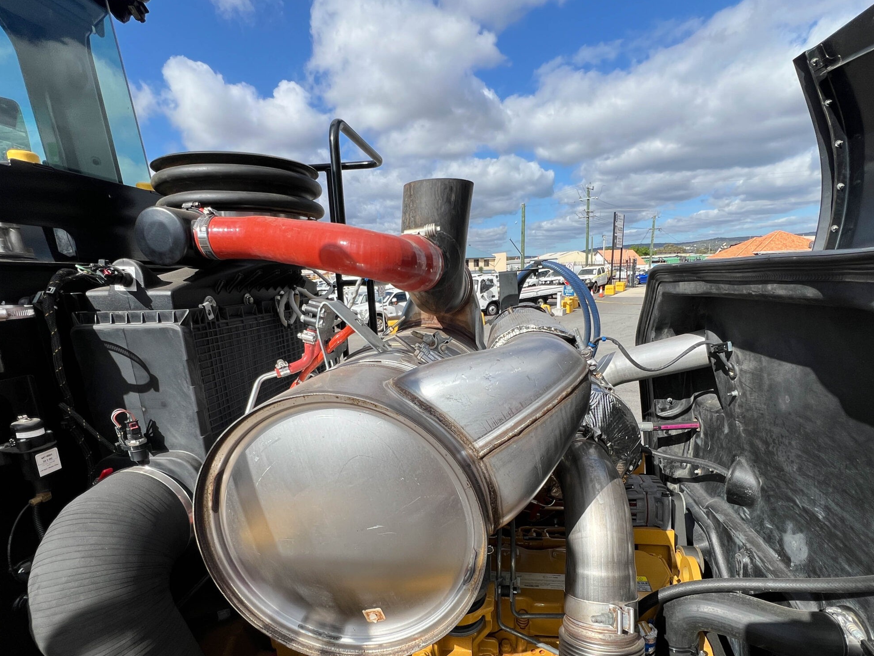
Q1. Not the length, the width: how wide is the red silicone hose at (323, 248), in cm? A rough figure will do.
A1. 8cm

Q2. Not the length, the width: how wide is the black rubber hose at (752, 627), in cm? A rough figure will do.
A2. 7cm

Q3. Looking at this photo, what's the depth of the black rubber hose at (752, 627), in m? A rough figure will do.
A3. 0.91m

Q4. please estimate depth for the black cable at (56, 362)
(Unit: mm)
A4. 985mm

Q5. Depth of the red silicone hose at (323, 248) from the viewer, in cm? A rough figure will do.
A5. 91cm

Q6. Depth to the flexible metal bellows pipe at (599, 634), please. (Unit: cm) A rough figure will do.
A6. 81cm

